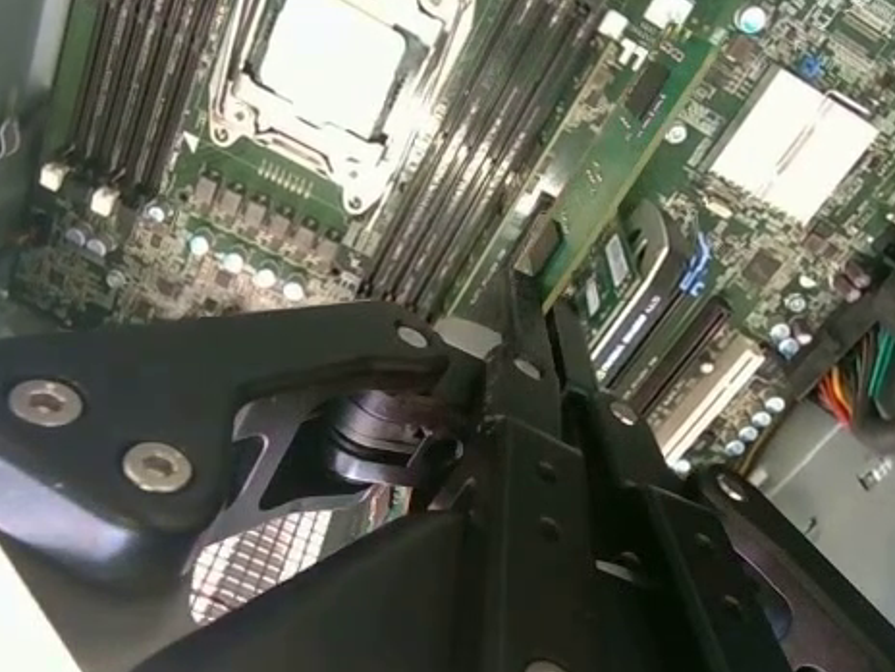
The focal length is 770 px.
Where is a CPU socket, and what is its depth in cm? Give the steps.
Pixel: (344, 39)
Opposite edges: (227, 25), (438, 92)
Apparent size = √((438 - 227)² + (92 - 25)²) = 221 px
Real size ≈ 7.7 cm
Depth = focal length · real size / apparent size = 770 · 7.7 / 221 = 26.8 cm
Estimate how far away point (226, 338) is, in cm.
9.6
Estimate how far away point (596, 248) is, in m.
0.28
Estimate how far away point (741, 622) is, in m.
0.08
